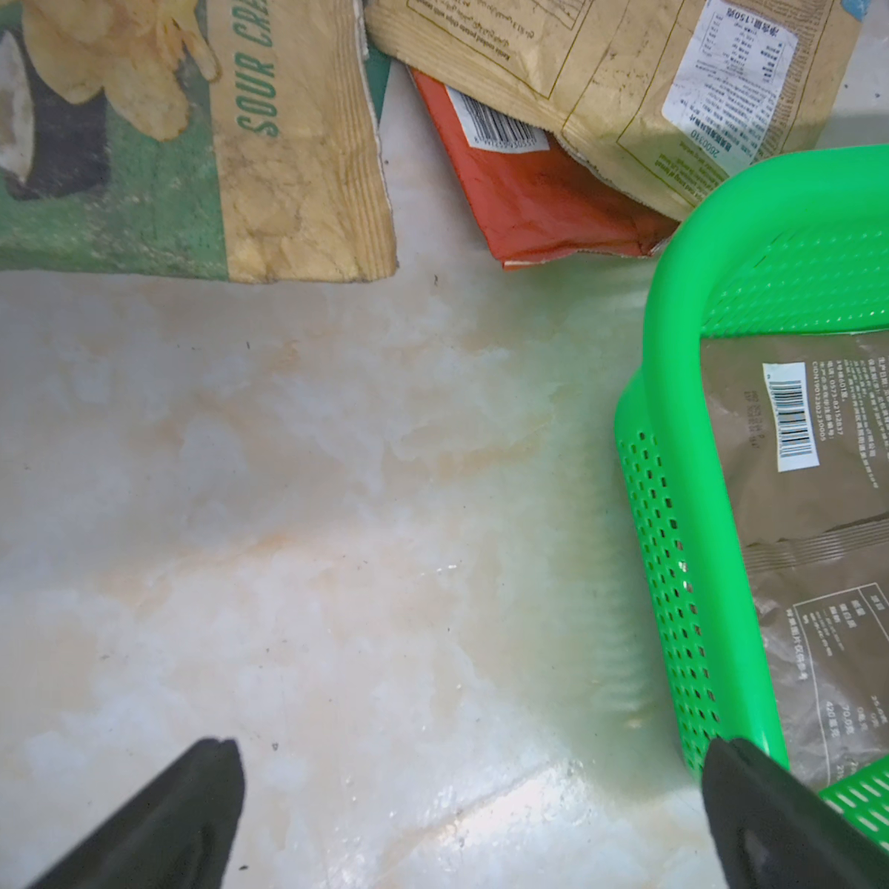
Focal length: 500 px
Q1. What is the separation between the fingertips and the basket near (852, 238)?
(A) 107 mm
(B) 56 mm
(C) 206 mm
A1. (C) 206 mm

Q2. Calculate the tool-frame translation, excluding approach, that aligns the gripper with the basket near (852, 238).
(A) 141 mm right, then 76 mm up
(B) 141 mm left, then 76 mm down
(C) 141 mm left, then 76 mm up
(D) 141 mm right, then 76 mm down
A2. (A) 141 mm right, then 76 mm up

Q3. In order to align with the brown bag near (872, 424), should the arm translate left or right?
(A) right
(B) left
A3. (A) right

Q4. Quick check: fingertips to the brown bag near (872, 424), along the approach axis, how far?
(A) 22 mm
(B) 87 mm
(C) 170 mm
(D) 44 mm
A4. (C) 170 mm

